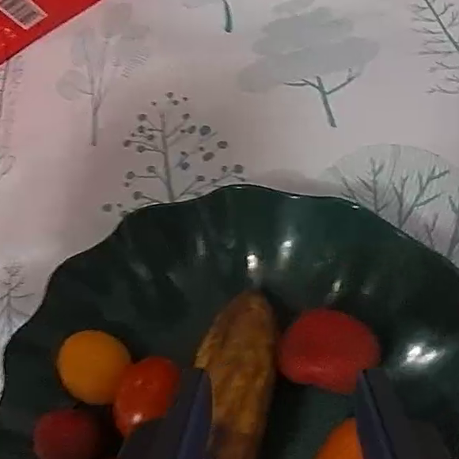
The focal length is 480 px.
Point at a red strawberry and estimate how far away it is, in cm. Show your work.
Pixel: (326, 347)
Endpoints: (282, 338), (379, 361)
Apparent span = sqrt((379 - 282)^2 + (361 - 338)^2) = 100 px
Physical span ≈ 3.6 cm
Distance = focal length * physical span / apparent span = 480 * 3.6 / 100 = 17.3 cm
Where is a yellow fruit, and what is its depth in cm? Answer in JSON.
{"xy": [92, 362], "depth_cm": 18.5}
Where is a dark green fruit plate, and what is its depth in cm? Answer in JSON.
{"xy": [159, 279], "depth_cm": 20.5}
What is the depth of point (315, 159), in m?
0.220
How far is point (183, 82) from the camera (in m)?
0.258
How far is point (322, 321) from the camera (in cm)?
16.9
